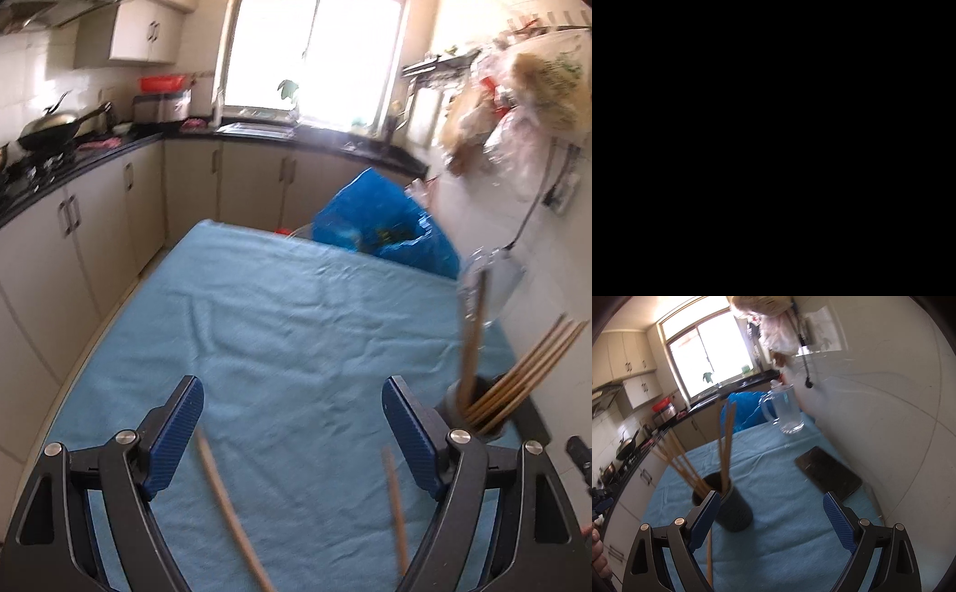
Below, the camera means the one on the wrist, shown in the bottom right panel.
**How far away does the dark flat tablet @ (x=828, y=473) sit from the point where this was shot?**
approx. 0.277 m

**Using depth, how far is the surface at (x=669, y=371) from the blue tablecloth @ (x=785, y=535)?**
approx. 2.392 m

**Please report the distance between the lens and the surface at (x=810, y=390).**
approx. 0.655 m

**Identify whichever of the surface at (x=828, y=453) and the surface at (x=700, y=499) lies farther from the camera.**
the surface at (x=828, y=453)

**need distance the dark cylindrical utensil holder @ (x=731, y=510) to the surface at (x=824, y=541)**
approx. 0.159 m

